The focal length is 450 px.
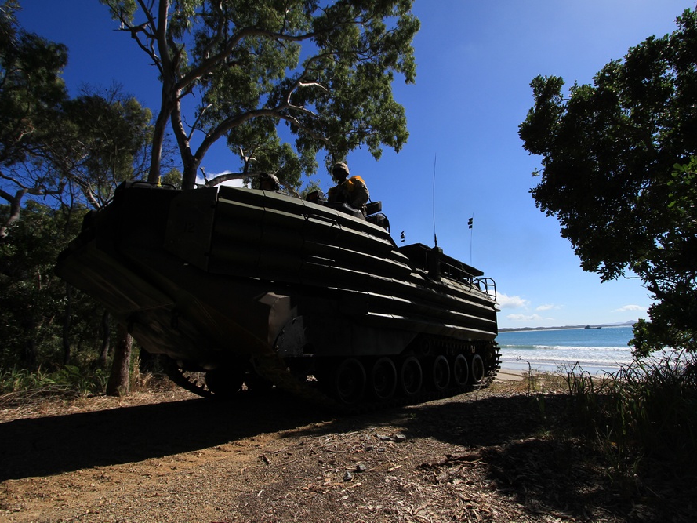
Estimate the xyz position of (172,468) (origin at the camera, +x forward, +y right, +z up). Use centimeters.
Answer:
(433, -168, -197)

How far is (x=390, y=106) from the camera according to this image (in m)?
16.7

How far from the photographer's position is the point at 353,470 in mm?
3854

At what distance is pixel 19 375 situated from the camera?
9401mm

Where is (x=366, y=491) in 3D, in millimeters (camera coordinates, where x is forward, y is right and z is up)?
(3368, 136, -1715)

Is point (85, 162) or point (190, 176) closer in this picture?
point (190, 176)

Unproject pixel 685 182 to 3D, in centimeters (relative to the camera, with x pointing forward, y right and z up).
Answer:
(497, 377, 89)

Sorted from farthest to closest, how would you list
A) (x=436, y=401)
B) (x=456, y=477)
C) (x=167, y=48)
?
(x=167, y=48) > (x=436, y=401) > (x=456, y=477)

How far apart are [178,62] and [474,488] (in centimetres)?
1306

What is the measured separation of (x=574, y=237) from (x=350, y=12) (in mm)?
9672

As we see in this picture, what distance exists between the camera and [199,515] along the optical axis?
10.3 ft

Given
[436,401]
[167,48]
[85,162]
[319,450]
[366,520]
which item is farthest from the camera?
[85,162]

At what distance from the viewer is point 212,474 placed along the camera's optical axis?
4031mm

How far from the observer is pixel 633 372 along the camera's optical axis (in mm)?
4777

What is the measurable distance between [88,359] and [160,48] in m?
9.42

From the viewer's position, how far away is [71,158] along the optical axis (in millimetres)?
16049

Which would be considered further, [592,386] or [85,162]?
[85,162]

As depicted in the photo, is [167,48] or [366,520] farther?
[167,48]

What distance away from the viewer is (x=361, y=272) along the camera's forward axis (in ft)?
22.3

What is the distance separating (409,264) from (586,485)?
5.24 m

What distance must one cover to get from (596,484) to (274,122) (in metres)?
16.4

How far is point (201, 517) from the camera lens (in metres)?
3.11

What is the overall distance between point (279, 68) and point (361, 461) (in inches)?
580
